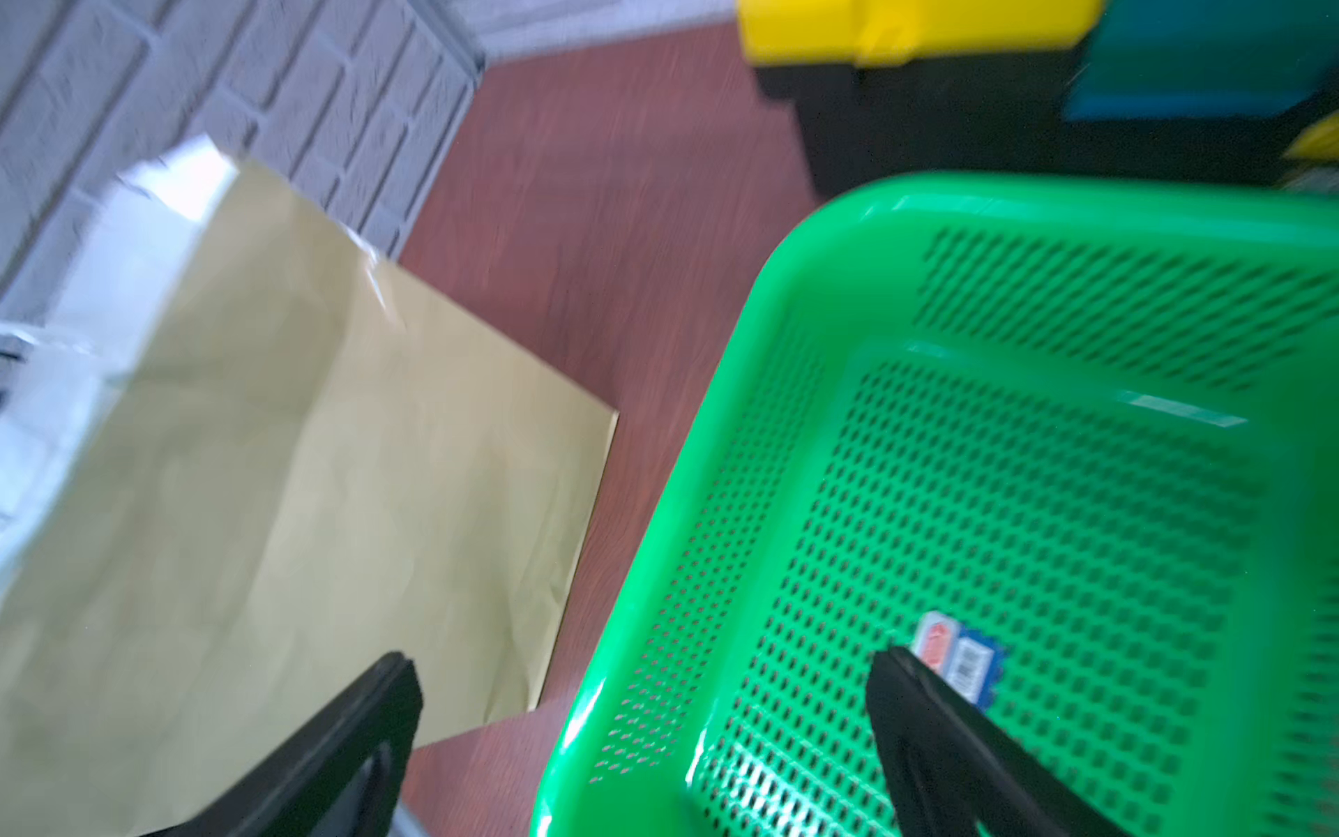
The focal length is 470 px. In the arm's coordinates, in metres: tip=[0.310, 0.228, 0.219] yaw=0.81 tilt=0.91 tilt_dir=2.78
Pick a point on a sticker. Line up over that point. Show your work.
Sticker: at (955, 652)
Spot straight below the gripper: (809, 629)
Gap right in the image ≈ 0.068 m
Gap up in the image ≈ -0.007 m
Image right, in the arm's axes = (cos(yaw), sin(yaw)) = (cos(0.81), sin(0.81)) = (0.689, 0.724)
Image up, in the arm's axes = (-sin(yaw), cos(yaw)) = (-0.724, 0.689)
Move = gap right × image right + gap up × image up = 0.068 × (0.689, 0.724) + (-0.007) × (-0.724, 0.689) = (0.052, 0.044) m
New position = tip + move = (0.310, 0.228) + (0.052, 0.044) = (0.362, 0.272) m
Distance to move = √(0.052² + 0.044²) = 0.068 m
Lined up before the move (within 0.02 m)? 0.068 ≥ 0.02, so no
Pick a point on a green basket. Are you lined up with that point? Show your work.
Green basket: at (1015, 428)
Spot straight below the gripper: (809, 629)
Gap right in the image ≈ 0.114 m
Gap up in the image ≈ 0.095 m
Image right, in the arm's axes = (cos(yaw), sin(yaw)) = (cos(0.81), sin(0.81)) = (0.689, 0.724)
Image up, in the arm's axes = (-sin(yaw), cos(yaw)) = (-0.724, 0.689)
Move = gap right × image right + gap up × image up = 0.114 × (0.689, 0.724) + 0.095 × (-0.724, 0.689) = (0.010, 0.148) m
New position = tip + move = (0.310, 0.228) + (0.010, 0.148) = (0.320, 0.376) m
Distance to move = √(0.010² + 0.148²) = 0.148 m
Lined up (within 0.02 m)? 0.148 ≥ 0.02, so no
